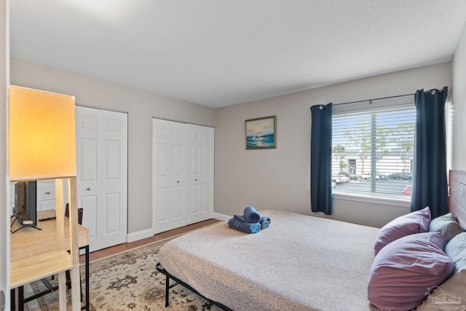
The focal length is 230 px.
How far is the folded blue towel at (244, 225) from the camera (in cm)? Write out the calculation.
Opposite edges: (227, 222), (261, 229)
Real size: about 38.0 cm
Size in pixels = sqrt((261 - 227)^2 + (229 - 222)^2) = 35 px
Depth = focal length * real size / size in pixels = 230 * 38.0 / 35 = 249.7 cm
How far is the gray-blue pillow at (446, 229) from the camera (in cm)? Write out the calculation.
Opposite edges: (429, 231), (453, 216)
Real size: about 21.1 cm
Size in pixels = sqrt((453 - 429)^2 + (231 - 216)^2) = 28 px
Depth = focal length * real size / size in pixels = 230 * 21.1 / 28 = 173.3 cm
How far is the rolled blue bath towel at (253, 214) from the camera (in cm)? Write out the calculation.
Opposite edges: (243, 215), (261, 215)
Real size: about 19.6 cm
Size in pixels = 261 - 243 = 18 px
Depth = focal length * real size / size in pixels = 230 * 19.6 / 18 = 250.4 cm
